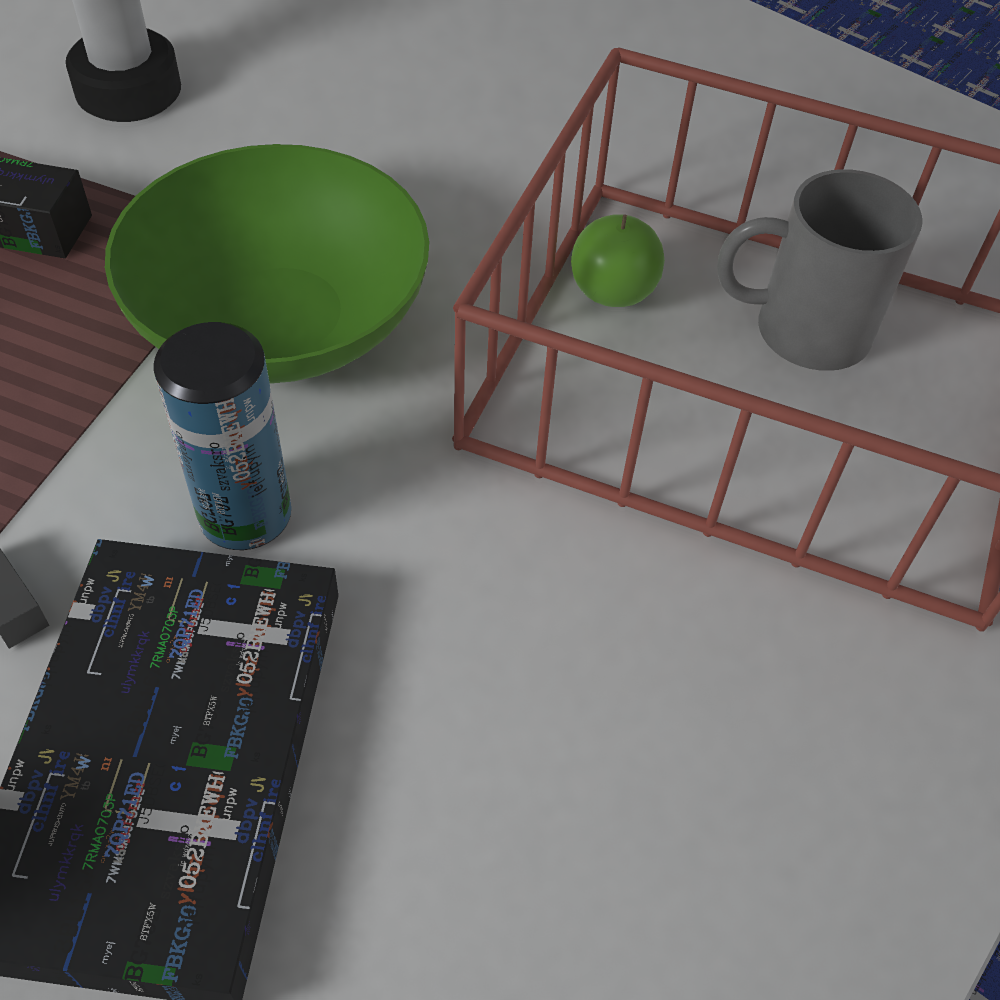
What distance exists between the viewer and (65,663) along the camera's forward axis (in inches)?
23.05

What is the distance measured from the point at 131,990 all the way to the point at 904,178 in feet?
2.443

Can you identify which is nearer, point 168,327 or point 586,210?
point 168,327

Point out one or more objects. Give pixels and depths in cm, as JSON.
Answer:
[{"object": "mug", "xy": [823, 277], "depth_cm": 70.4}, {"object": "can", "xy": [225, 432], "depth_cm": 57.7}]

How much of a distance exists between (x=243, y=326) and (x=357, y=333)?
7.4cm

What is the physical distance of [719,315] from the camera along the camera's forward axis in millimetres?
788

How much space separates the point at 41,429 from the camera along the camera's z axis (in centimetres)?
70.7

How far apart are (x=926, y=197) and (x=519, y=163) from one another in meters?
0.301

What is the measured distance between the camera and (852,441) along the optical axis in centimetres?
57.7

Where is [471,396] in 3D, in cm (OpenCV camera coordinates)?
(-1.8, -6.5, 73.8)

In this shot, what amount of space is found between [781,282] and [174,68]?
0.483 meters

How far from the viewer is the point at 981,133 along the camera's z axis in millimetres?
917

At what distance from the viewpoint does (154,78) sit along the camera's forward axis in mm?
866

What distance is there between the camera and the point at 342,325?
760 mm

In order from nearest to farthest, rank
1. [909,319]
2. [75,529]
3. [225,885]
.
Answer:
1. [225,885]
2. [75,529]
3. [909,319]

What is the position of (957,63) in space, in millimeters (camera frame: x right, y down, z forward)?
(962, -918, 2480)

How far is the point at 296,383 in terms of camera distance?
739mm

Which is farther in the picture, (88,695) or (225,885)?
(88,695)
